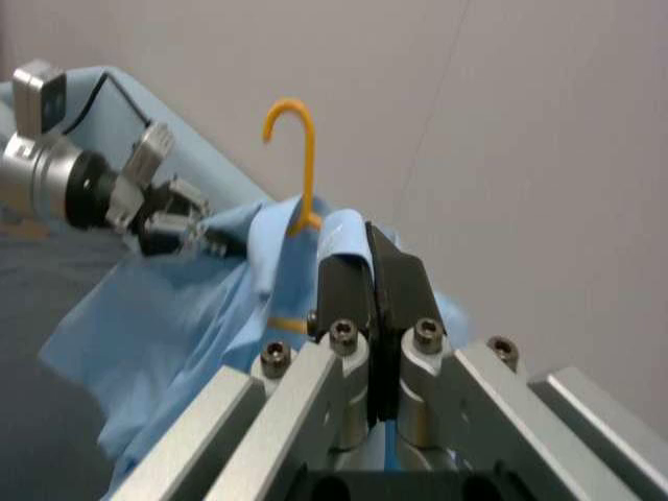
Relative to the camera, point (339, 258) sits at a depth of 123 millimetres.
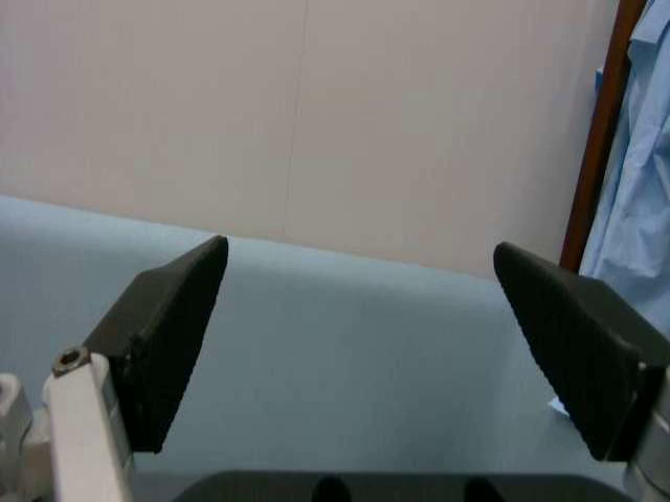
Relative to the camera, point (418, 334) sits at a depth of 763 millimetres.
